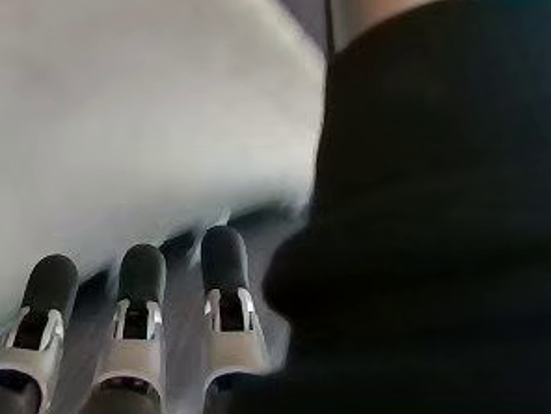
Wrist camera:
Given point <306, 69> and point <75, 179>, the farther one from the lens is point <306, 69>.
The estimated depth of point <127, 165> from the camera is 38.3 cm.
Between point <12, 187> and point <194, 230>, the object deeper in the scene is point <194, 230>.
From where the picture was taken, point <23, 248> is about 35.5 cm away.
Between point <12, 187> and point <194, 230>, the distance is 13.9 cm.
The 3D distance between point <306, 69> and point <75, 179> comes to 20.2 cm.
